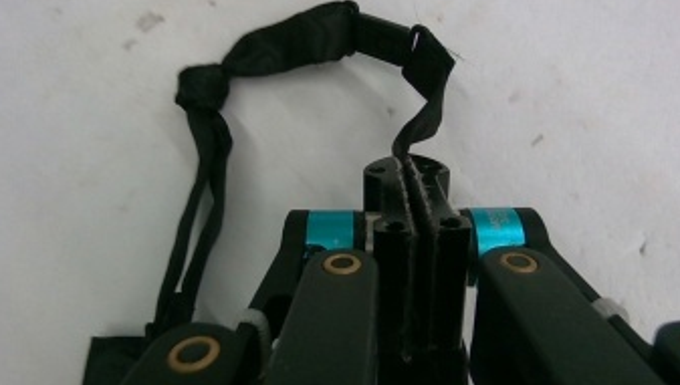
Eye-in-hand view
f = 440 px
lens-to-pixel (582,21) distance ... 14 cm
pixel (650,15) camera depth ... 14 cm
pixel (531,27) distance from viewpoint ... 14 cm
